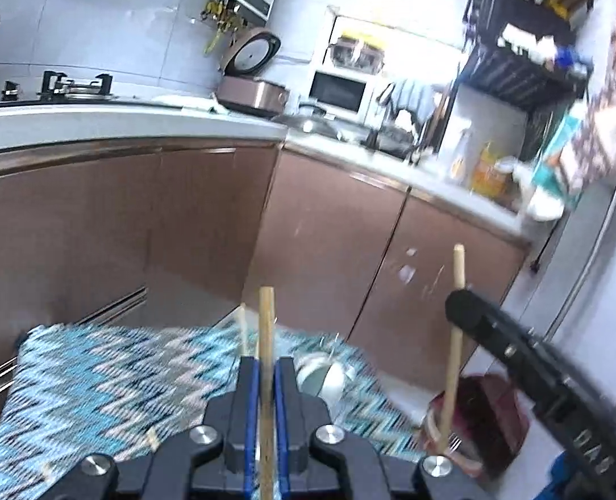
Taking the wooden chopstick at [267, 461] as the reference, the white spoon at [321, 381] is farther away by 26 cm.
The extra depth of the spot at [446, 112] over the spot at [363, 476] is 138 cm.
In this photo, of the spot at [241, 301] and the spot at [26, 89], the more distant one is the spot at [241, 301].
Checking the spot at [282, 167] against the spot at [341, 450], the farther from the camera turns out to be the spot at [282, 167].
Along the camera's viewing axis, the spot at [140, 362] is 46 cm out.
